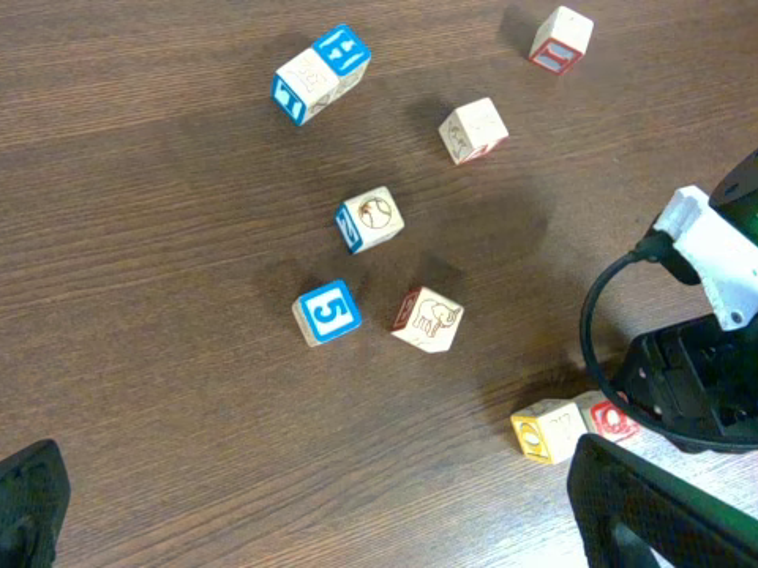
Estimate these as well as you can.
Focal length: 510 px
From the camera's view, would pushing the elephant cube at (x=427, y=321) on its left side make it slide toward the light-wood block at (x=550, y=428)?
Yes.
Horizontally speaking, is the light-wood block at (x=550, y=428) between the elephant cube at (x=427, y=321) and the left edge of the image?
No.
